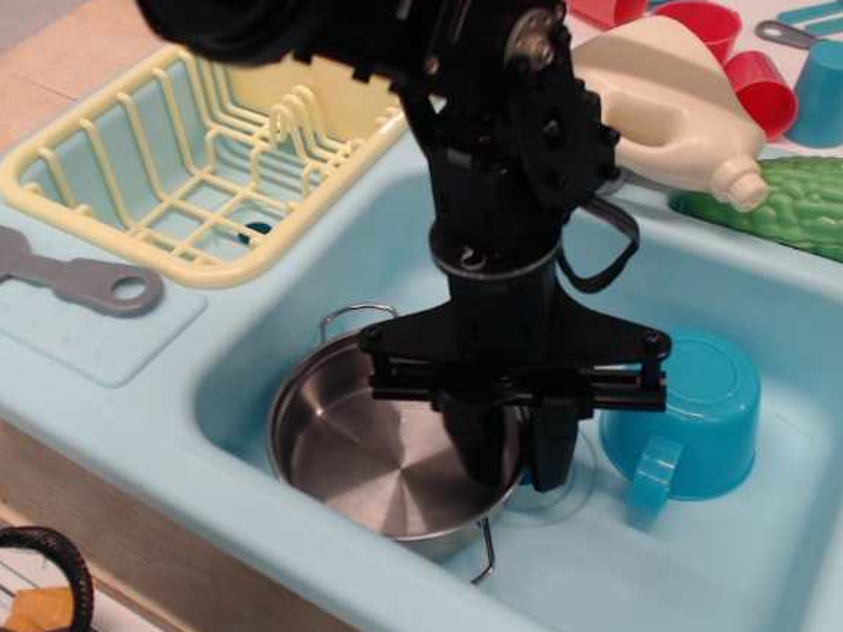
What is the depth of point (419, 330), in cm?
30.7
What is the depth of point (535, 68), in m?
0.21
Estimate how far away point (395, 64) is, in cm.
18.7
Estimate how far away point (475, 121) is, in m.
0.25
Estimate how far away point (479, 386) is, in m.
0.31
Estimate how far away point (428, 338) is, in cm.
30.3
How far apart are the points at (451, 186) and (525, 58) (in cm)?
5.1
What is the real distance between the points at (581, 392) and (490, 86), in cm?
12.9
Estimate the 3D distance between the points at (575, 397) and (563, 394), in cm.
0.4
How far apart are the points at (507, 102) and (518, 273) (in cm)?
5.5
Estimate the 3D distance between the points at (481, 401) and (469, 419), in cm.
0.7
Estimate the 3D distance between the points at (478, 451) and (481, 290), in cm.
7.4
